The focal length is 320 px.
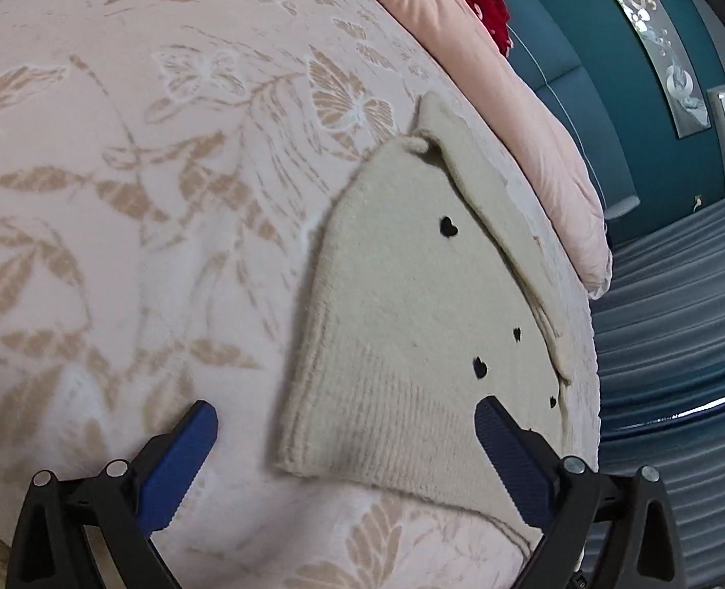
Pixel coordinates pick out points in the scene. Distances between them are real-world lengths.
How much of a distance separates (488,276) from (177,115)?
305 millimetres

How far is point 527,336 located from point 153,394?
39.6cm

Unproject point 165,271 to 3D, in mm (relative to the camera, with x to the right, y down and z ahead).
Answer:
(-75, -9, 104)

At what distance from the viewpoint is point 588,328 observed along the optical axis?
3.618 ft

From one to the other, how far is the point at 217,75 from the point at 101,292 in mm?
153

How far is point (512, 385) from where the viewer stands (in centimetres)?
28.9

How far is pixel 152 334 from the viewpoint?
0.094 m

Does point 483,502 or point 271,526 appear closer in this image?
point 271,526

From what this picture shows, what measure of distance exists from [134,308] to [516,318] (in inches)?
14.50

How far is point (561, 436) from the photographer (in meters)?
0.436

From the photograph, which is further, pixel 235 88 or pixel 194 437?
pixel 235 88

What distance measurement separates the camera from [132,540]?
0.112ft

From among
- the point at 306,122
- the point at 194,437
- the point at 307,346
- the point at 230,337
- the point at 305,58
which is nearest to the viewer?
the point at 194,437

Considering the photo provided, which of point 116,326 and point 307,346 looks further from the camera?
point 307,346

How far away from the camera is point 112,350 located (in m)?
0.081

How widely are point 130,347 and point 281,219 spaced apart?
0.096 m

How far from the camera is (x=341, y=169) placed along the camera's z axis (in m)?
0.206

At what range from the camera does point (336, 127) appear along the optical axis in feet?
0.720

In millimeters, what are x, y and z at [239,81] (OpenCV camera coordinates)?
(-77, -140, 161)

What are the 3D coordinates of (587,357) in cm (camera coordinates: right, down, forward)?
(84.1, 22.0, 94.4)

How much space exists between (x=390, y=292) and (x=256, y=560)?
0.521 ft

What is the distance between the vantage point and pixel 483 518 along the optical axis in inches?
8.19

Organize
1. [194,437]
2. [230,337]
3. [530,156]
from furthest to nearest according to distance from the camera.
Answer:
[530,156], [230,337], [194,437]
